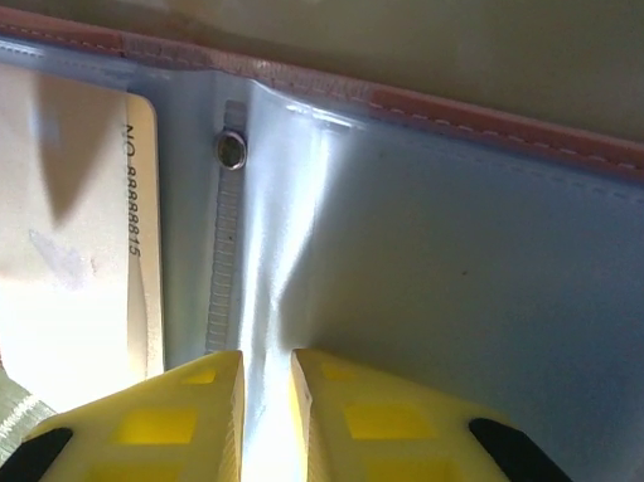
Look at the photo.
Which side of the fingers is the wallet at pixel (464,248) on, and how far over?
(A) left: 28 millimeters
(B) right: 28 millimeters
B
